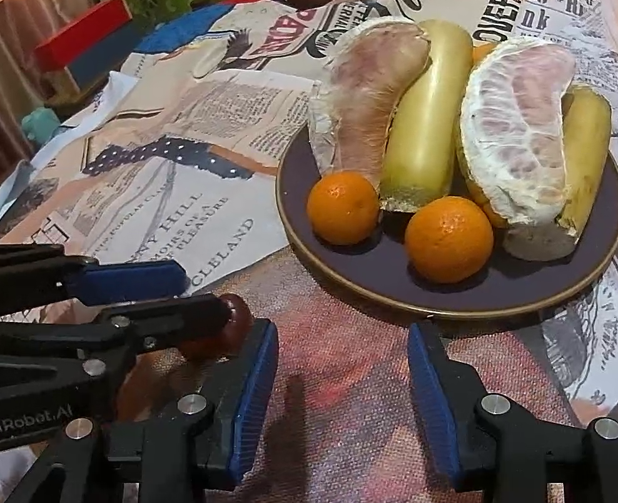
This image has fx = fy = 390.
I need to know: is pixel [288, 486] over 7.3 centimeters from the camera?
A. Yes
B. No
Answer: A
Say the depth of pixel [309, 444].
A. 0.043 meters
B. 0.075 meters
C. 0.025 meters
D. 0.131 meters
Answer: D
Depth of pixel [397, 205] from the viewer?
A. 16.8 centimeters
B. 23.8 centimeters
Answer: A
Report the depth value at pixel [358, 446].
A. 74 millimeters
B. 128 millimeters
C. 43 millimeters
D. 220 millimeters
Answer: B
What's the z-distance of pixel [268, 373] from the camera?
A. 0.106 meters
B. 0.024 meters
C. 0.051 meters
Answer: A
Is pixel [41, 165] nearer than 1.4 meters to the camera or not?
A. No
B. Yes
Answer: B
